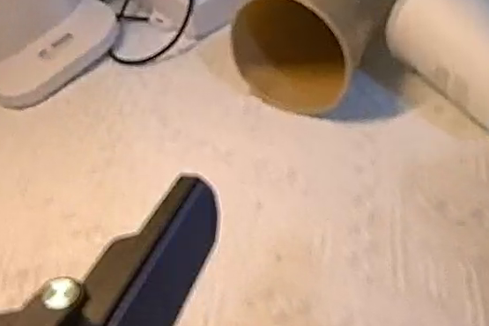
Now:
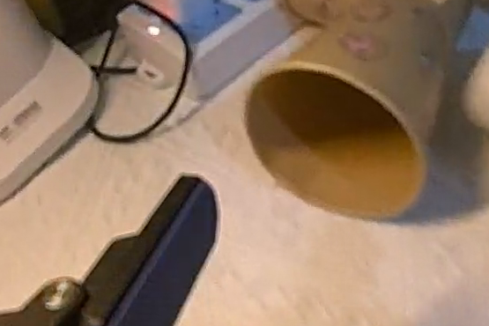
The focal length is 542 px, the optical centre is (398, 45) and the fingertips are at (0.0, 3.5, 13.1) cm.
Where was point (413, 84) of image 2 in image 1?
[348, 14]
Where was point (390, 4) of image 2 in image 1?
out of view
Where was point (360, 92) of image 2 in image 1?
[309, 11]
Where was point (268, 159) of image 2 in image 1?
[244, 72]
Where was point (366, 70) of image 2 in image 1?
out of view
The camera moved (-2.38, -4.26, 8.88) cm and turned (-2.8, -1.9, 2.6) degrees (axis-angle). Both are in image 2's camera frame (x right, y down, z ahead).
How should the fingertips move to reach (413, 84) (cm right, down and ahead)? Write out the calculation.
Same point in image 1: (348, 14)
Lens distortion: small
Corrected for the turn = (348, 14) rotated by (2.8, 1.9, -2.6) degrees = (364, -11)
Shift in y = -11 − 84 = -95 px
Pixels from centre = -11 − 45 = -56 px
Depth = (focal length × move down − pixels from centre × move ahead) / shift = (542 × (-4.26) − (-56) × 8.88) / (-95) = (-2308.92 − (-497.28)) / (-95) = -1811.64 / (-95) = 19.1 cm
Right of the camera = (x − centre x) × depth / focal length = (413 − 398) × 19.1 / 542 = 0.5 cm
Down from the camera = (y − centre y) × depth / focal length = (84 − 45) × 19.1 / 542 = 1.4 cm
From the fingertips = (right, down, depth) − fingertips = (0.5, 1.4, 19.1) − (0.0, 3.5, 13.1) = (0.5, -2.1, 6.0) cm
Is that point where the fingertips would close? no
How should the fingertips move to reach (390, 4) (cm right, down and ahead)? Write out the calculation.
Same point in image 1: out of view, so can't triangulate
Depth by eye ≈ 22.5 cm
Right of the camera = (x − centre x) × depth / focal length = (390 − 398) × 22.5 / 542 = -0.3 cm
Down from the camera = (y − centre y) × depth / focal length = (4 − 45) × 22.5 / 542 = -1.7 cm
From the fingertips = (right, down, depth) − fingertips = (-0.3, -1.7, 22.5) − (0.0, 3.5, 13.1) = (-0.3, -5.2, 9.4) cm
Is that point where the fingertips would close? no
